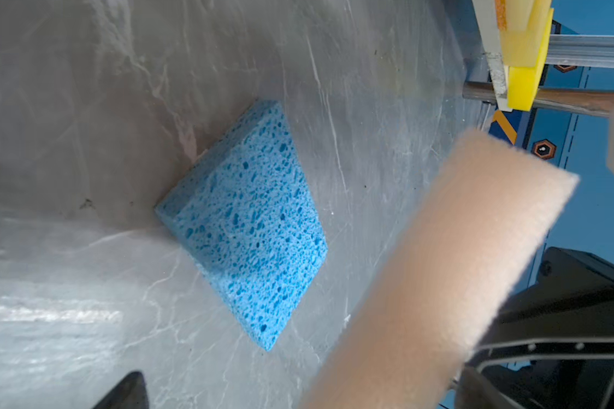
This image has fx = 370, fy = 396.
Vertical direction in the photo, the bright yellow block @ column 521, row 89 to the blue sponge: down.
To place the blue sponge at the bright yellow block @ column 521, row 89, the robot would have to move it horizontally to the right in the image.
the bright yellow block @ column 521, row 89 is the destination; in depth from the camera, the blue sponge goes farther
